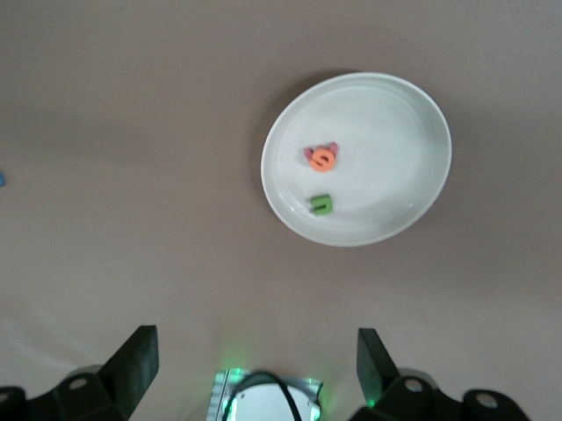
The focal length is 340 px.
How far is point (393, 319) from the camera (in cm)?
52.3
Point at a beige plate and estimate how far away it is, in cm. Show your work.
Position in the image: (395, 132)
Opposite edges: (261, 160), (450, 160)
Apparent size = 450 - 261 = 189 px
Actual size: about 19.7 cm
Depth = focal length * actual size / apparent size = 340 * 19.7 / 189 = 35.4 cm
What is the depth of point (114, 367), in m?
0.114
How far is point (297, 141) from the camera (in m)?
0.360
